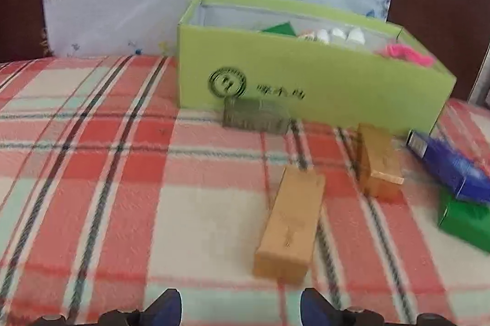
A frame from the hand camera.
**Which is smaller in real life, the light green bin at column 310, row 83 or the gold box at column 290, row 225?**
The gold box.

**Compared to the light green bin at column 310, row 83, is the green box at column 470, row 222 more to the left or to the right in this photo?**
Right.

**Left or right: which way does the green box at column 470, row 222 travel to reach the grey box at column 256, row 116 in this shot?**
Left.

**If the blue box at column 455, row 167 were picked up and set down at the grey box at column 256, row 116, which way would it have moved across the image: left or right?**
Left.

